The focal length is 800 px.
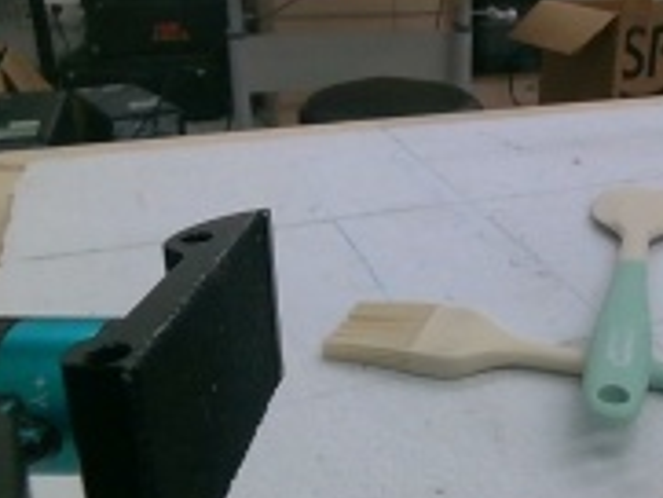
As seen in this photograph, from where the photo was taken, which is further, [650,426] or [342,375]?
[342,375]

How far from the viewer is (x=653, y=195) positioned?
0.360 m

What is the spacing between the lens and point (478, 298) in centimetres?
28.1

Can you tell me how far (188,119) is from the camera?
284.9cm

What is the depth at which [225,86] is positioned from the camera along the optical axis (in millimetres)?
2809

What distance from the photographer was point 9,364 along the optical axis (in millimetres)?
84

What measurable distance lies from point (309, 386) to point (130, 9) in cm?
268.2

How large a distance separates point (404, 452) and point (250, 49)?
75.45 inches

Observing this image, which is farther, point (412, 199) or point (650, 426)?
point (412, 199)

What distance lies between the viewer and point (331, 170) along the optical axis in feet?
1.359

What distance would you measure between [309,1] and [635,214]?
2.004 meters

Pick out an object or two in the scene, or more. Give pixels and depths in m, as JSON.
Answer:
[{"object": "green-handled spatula", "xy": [635, 280], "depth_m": 0.264}, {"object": "pastry brush", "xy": [426, 335], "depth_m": 0.246}]

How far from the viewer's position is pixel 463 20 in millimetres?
2057

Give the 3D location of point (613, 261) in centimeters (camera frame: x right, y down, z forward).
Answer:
(11.1, 0.5, 30.0)

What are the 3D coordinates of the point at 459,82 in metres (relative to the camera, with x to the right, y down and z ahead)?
(0.345, -0.447, 2.097)

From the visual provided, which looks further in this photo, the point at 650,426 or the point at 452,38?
the point at 452,38

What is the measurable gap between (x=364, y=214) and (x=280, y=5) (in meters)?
1.978

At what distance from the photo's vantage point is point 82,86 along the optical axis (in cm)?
278.9
